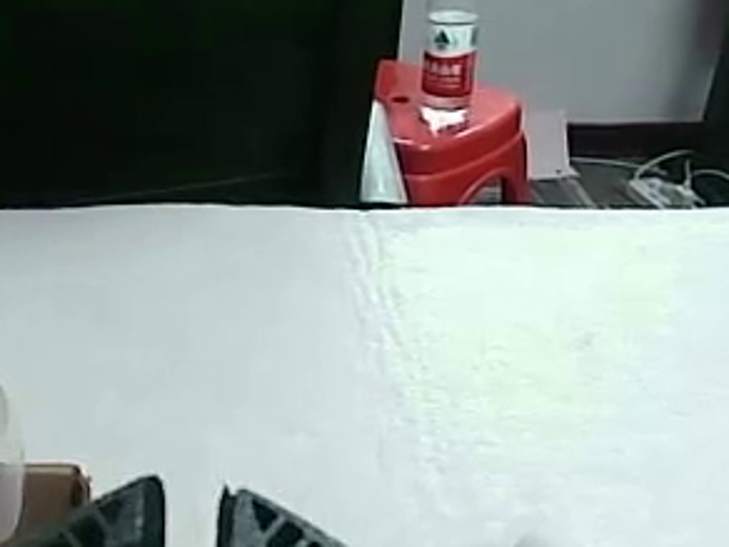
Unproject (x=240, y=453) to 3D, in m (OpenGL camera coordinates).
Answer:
(-0.044, -0.064, -0.399)

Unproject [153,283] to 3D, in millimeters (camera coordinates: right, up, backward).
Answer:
(-94, -4, -501)

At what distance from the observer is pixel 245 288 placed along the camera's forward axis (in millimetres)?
503

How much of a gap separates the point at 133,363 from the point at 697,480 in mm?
212

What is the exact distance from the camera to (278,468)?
1.294 ft

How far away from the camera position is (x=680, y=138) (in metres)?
2.100

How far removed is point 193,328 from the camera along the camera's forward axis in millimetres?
470

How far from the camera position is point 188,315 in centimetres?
47.8

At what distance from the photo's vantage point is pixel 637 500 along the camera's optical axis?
0.397 metres

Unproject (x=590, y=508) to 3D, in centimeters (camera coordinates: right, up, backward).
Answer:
(7.5, -7.9, -39.2)

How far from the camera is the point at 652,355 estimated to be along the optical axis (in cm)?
48.0

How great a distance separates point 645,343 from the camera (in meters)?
0.490

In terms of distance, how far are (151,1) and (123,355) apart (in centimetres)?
26.4

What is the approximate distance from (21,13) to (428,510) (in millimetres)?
399

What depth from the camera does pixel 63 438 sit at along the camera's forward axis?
398 mm
